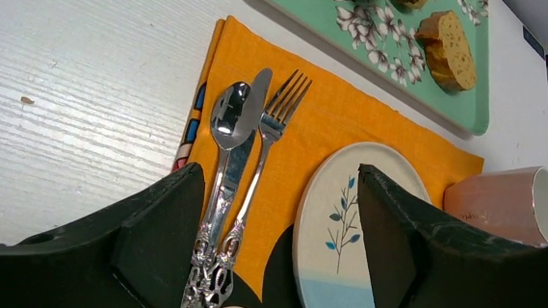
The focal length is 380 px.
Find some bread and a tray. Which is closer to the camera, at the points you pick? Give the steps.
Bread: at (451, 64), depth ≈ 50.1 cm
Tray: at (372, 30), depth ≈ 44.9 cm
Comparison: 44.9 < 50.1
Closer to the camera: tray
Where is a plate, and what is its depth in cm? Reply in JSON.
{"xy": [331, 272], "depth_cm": 33.7}
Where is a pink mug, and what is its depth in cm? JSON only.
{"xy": [515, 205], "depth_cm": 39.7}
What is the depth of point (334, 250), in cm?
34.3
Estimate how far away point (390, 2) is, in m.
0.48
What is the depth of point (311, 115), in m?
0.36
